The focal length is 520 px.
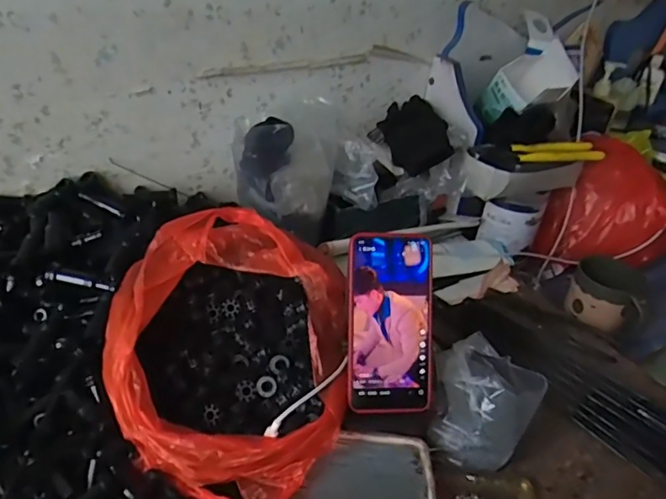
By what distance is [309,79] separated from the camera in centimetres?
73.7

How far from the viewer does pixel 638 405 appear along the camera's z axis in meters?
0.568

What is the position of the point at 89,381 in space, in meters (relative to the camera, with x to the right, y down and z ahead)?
(-0.220, 0.120, 0.469)

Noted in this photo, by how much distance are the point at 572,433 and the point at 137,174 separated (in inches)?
23.72

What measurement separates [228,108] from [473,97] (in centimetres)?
42.8

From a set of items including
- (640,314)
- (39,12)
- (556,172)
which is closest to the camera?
(39,12)

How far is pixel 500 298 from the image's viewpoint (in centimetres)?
72.3

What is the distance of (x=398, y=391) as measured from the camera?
0.482 meters

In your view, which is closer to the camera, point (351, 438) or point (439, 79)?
point (351, 438)

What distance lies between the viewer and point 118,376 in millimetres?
436

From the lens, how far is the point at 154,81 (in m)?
0.641

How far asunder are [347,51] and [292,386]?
1.634 feet

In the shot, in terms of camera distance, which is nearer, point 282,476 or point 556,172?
point 282,476

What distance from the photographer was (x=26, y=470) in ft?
1.338

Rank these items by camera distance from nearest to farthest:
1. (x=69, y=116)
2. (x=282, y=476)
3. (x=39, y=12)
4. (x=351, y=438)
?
(x=282, y=476) → (x=351, y=438) → (x=39, y=12) → (x=69, y=116)

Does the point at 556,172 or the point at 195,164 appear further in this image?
the point at 556,172

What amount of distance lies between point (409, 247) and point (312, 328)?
117mm

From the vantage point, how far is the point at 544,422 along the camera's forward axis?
562 millimetres

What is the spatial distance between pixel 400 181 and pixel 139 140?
0.379 m

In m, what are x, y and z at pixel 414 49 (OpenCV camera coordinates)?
(0.125, -0.310, 0.811)

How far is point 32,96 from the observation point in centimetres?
58.3

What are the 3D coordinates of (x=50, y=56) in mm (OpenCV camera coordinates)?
(-311, -212, 572)

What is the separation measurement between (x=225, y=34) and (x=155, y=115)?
13.4cm
